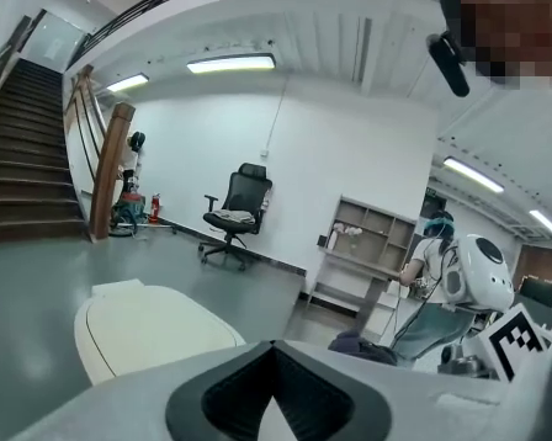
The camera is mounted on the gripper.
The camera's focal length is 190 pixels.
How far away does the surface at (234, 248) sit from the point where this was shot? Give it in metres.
The surface at (234, 248) sits about 2.3 m away.
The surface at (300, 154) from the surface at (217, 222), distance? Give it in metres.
It's about 1.3 m.
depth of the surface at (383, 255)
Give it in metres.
Somewhere near 1.8 m.
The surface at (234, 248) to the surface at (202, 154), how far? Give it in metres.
Around 1.5 m.
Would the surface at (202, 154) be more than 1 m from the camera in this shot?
yes
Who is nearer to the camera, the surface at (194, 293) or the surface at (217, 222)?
Going with the surface at (194, 293).
